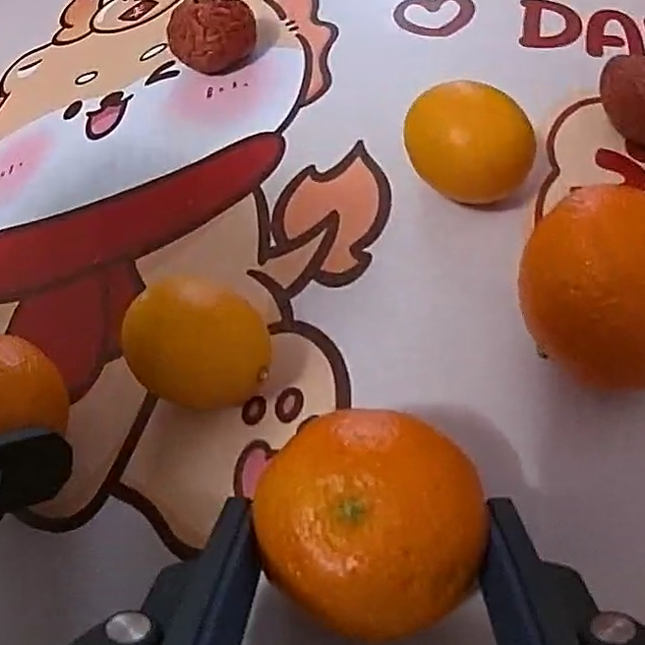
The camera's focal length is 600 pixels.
I need to know which of the stemless round orange mandarin near (368, 511) and the yellow fruit near (199, 347) is farther from the camera.
The yellow fruit is more distant.
Does the stemless round orange mandarin near (368, 511) measure less than 0.08 m from side to side? Return a boolean.
true
How far apart, point to point, are the stemless round orange mandarin near (368, 511) and the yellow fruit near (199, 347)?
The distance is about 0.056 m.
